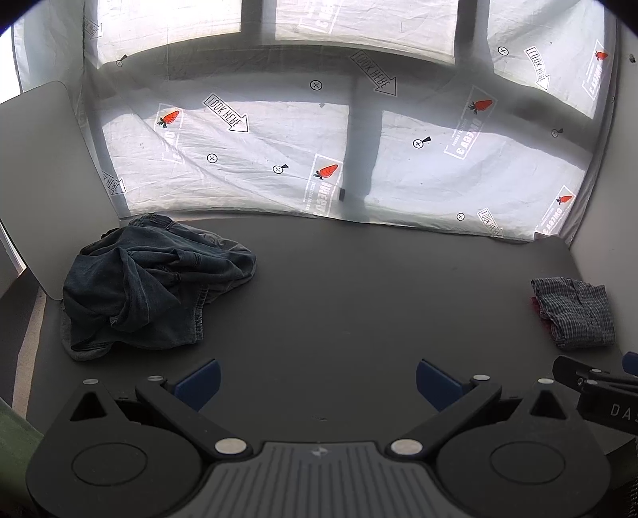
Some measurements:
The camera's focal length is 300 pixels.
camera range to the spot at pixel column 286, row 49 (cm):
54.6
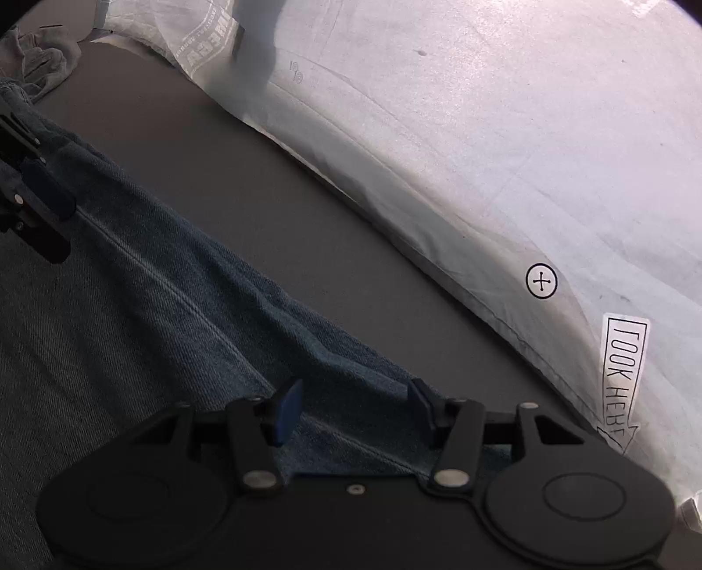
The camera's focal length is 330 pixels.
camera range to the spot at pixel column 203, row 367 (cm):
12.8
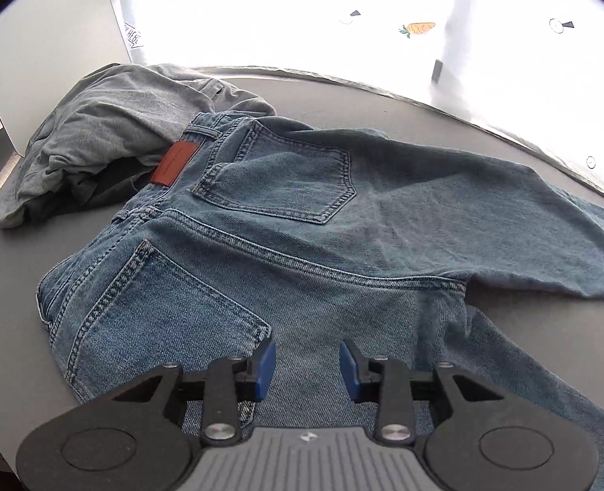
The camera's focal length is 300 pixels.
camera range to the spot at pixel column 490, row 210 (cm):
30.7
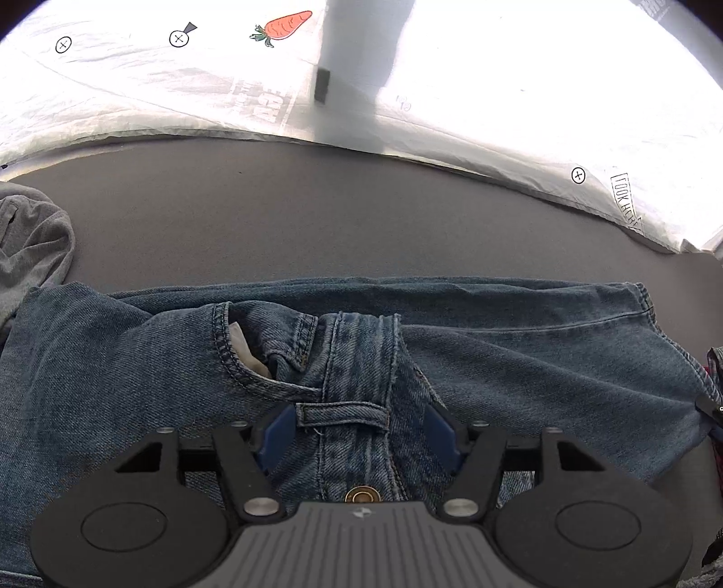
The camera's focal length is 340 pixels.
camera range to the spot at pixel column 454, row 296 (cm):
22.5
